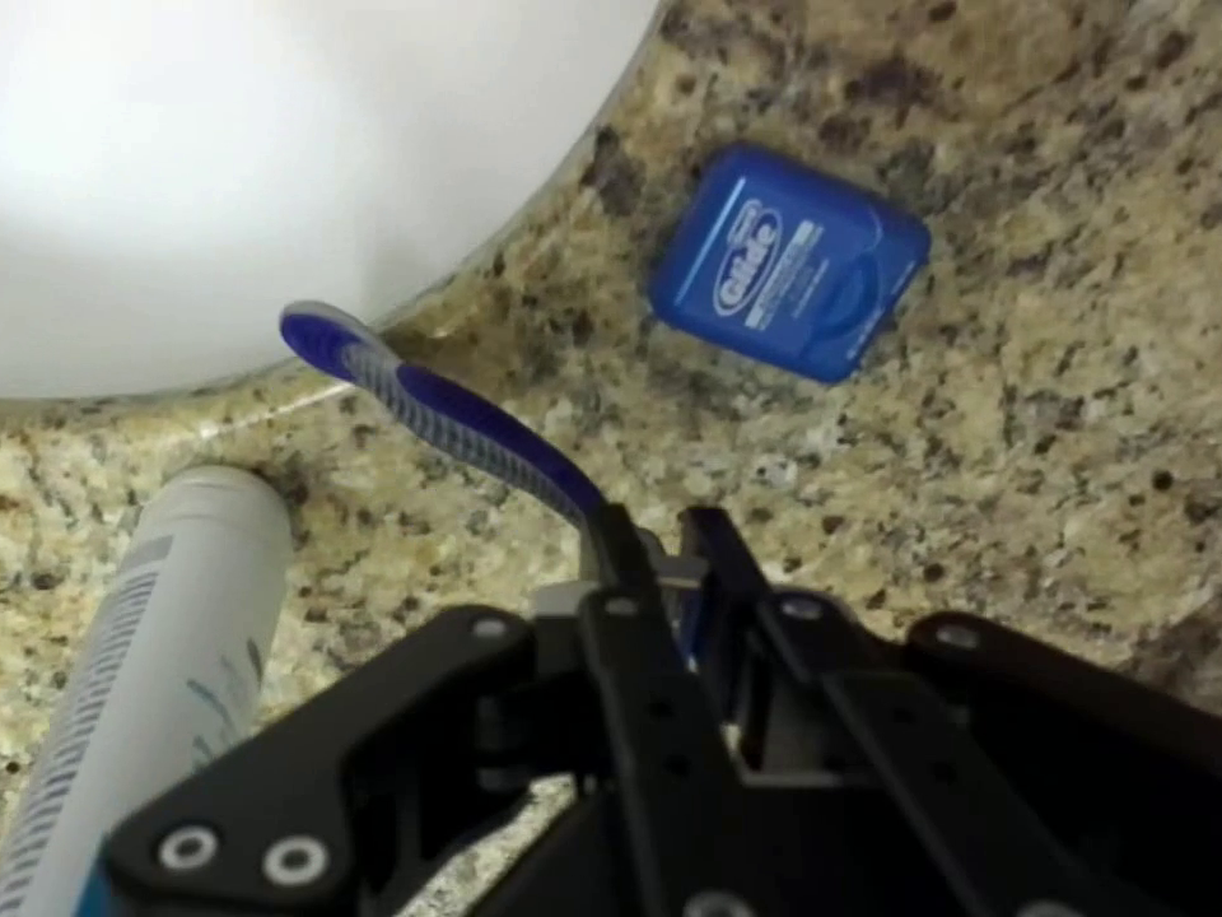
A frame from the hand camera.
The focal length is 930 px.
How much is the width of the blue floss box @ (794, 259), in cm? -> It's about 4.9 centimetres across.
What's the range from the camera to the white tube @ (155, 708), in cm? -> Estimated at 15.8 centimetres.
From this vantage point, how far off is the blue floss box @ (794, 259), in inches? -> Looks like 7.7 inches.
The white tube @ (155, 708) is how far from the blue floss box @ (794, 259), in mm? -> Approximately 152 millimetres.
